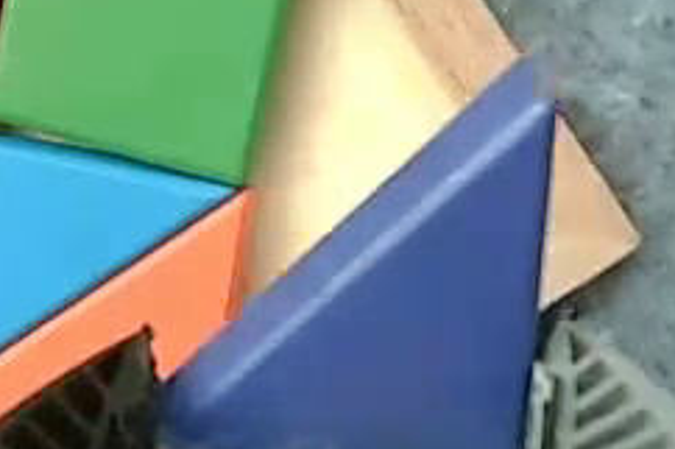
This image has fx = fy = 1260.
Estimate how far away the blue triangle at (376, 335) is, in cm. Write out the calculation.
True size: about 2.9 cm
Endpoints: (232, 321), (534, 352)
Size in the image = sqrt((534 - 232)^2 + (352 - 321)^2) = 304 px
Distance = focal length * true size / size in the image = 1260 * 2.9 / 304 = 12.0 cm
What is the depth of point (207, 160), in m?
0.16
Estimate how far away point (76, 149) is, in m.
0.16
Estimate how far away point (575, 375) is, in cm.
11.4
